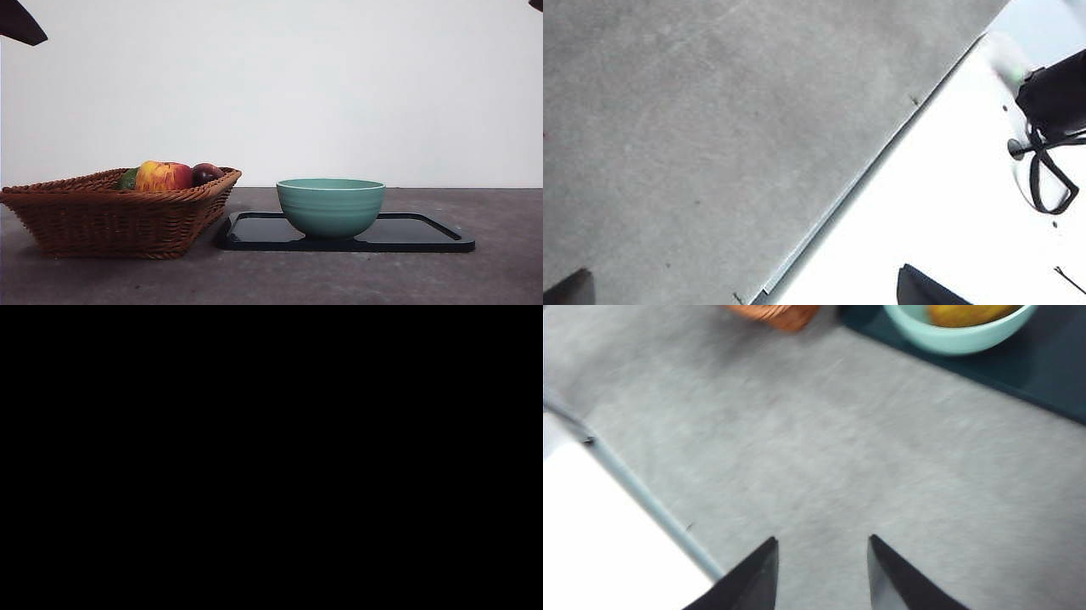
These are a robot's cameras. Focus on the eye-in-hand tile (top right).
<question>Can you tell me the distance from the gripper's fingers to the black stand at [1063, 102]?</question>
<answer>41.8 cm.</answer>
